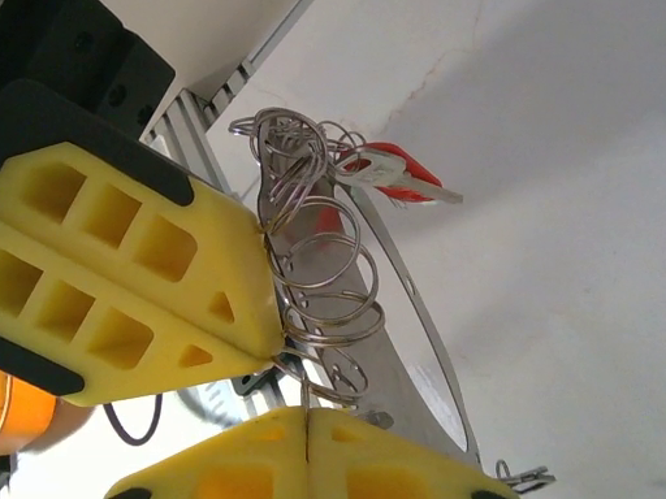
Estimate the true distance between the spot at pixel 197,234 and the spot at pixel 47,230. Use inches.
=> Looks like 1.1 inches.
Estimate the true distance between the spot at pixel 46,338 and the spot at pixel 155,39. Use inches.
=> Looks like 23.2 inches.
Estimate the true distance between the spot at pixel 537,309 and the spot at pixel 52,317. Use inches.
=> Looks like 11.1 inches.
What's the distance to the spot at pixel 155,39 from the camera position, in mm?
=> About 593 millimeters from the camera.
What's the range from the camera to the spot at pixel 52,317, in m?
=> About 0.095 meters.
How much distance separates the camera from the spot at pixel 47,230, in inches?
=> Around 3.6 inches.
